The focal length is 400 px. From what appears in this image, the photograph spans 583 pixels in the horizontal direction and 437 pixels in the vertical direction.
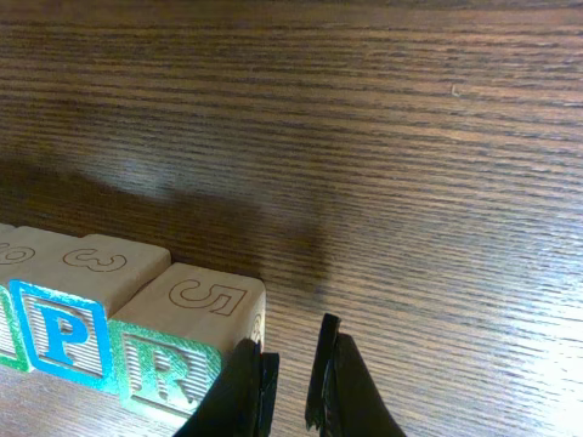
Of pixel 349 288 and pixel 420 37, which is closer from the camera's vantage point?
pixel 420 37

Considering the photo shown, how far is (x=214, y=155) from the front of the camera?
4.04 inches

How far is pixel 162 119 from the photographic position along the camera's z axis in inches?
4.05

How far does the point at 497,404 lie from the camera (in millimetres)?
107

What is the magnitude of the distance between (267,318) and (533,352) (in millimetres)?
69

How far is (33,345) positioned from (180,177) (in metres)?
0.06

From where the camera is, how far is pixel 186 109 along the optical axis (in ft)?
0.33

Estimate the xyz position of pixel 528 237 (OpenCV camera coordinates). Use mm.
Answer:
(52, 4, 90)

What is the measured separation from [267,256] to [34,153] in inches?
3.19

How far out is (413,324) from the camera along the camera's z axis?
105mm

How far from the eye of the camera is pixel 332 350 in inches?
3.38

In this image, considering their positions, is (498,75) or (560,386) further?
(560,386)

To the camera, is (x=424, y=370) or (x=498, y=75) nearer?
(x=498, y=75)

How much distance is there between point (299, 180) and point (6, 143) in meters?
0.10

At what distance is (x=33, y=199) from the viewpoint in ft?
0.41

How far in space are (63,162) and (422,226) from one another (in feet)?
0.34

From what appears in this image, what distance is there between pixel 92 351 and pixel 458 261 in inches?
3.67

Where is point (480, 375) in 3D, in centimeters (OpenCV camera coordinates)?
(4.9, 4.1, 10.5)

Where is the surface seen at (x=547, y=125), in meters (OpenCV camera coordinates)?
(0.051, -0.019, 0.081)

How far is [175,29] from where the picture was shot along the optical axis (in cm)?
9.3

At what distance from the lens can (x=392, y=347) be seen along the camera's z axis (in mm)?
109
